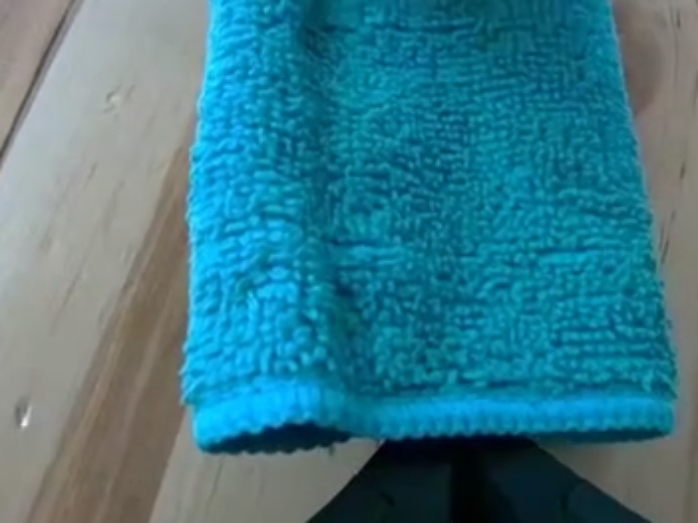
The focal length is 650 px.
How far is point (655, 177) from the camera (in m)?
0.132
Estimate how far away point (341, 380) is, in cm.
8.2
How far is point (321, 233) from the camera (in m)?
0.088
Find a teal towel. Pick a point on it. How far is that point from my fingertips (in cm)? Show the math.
Where the fingertips would meet: at (460, 431), depth ≈ 11.0 cm
Teal towel: at (428, 303), depth ≈ 9.0 cm
Forward = object depth − fingertip depth = 9.0 − 11.0 = -2.0 cm
Right of the fingertips ≈ -0.6 cm
Down from the fingertips ≈ -2.1 cm
Total distance = √(forward² + right² + down²) = √((-2.0)² + (-0.6)² + (-2.1)²) = 3.0 cm
